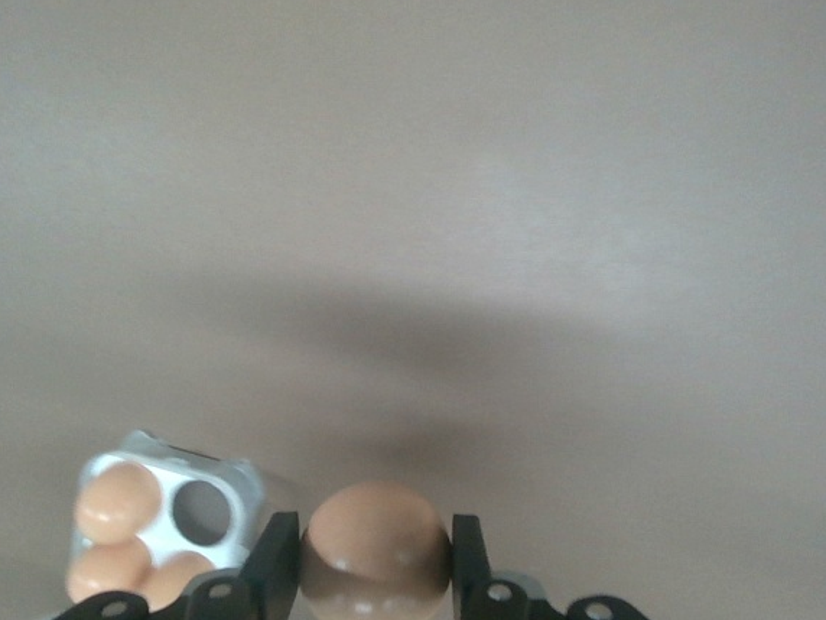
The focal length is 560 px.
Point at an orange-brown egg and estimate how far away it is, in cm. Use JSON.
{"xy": [104, 567], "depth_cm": 30.9}
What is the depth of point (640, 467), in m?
0.315
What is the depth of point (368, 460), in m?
0.339
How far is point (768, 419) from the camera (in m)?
0.302
